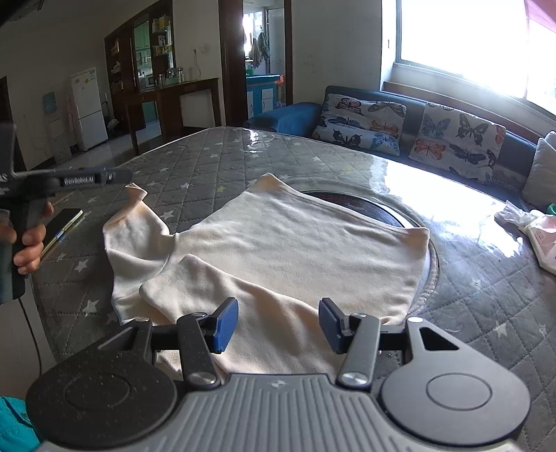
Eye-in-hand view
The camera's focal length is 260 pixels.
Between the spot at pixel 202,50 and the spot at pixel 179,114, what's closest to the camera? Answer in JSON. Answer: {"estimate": "spot at pixel 202,50"}
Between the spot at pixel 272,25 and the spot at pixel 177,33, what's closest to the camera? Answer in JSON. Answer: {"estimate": "spot at pixel 177,33"}
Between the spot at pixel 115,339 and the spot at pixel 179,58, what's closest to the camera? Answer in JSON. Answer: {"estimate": "spot at pixel 115,339"}
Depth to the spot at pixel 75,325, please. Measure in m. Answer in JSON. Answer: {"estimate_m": 0.22}
